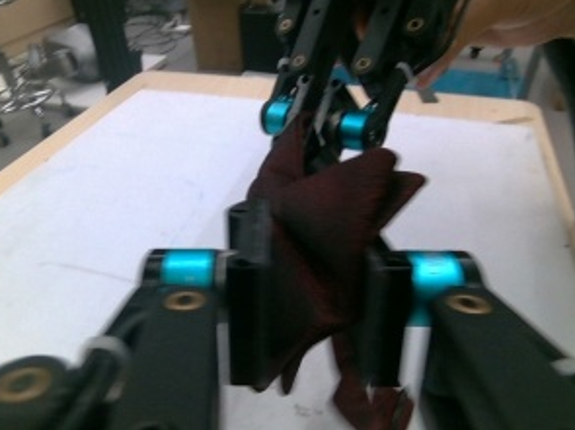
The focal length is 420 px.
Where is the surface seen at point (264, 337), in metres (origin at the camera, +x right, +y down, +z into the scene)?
(-0.005, 0.024, 0.082)

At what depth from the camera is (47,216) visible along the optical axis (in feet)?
1.235

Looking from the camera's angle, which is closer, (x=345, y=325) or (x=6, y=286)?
(x=345, y=325)

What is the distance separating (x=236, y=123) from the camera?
0.507 m

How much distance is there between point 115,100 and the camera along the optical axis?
614mm

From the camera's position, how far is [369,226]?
91 millimetres

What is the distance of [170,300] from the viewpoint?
0.068m

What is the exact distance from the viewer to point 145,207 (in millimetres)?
385

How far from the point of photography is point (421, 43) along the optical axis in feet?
0.521

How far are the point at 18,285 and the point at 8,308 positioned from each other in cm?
2.3

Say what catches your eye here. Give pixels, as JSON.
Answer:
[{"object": "band", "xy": [322, 242]}]

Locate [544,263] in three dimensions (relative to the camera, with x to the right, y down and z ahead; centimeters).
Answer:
(19.4, 3.7, 33.3)

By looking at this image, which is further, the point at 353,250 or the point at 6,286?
the point at 6,286

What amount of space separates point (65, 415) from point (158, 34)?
328.4 centimetres

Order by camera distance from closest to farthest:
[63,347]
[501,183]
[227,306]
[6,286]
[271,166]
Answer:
[227,306] < [271,166] < [63,347] < [6,286] < [501,183]

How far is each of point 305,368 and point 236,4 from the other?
2.201 metres

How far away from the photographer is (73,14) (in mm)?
3006

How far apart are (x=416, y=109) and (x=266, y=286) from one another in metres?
0.516
